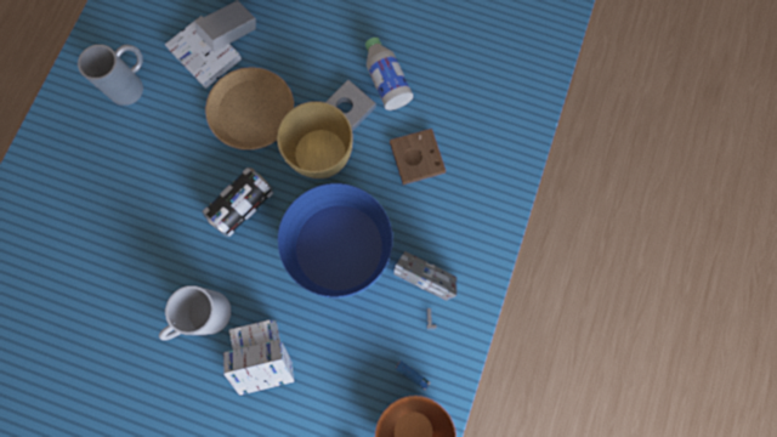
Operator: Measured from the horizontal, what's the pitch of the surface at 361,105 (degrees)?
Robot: 1
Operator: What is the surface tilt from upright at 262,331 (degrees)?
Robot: 90
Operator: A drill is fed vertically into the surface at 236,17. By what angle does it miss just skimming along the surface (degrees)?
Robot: 73
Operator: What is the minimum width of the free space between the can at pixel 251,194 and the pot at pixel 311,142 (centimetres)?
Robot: 5.2
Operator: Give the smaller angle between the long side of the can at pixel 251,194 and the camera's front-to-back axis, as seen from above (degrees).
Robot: 38
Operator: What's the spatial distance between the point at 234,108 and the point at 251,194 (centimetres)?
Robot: 20.6
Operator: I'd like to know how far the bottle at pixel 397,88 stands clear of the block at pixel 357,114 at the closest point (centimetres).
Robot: 1.3
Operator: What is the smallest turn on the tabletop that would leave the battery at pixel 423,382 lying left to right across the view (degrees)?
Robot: 35
